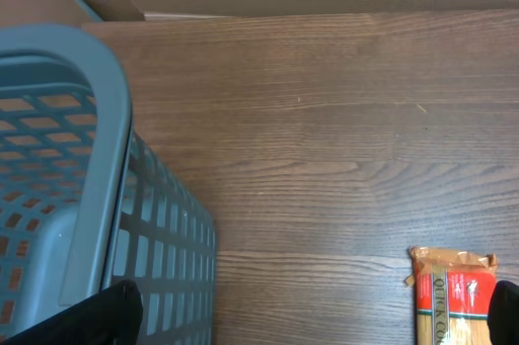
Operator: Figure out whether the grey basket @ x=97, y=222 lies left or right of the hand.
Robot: Left.
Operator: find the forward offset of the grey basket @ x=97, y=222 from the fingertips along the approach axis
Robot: 5.5 centimetres.
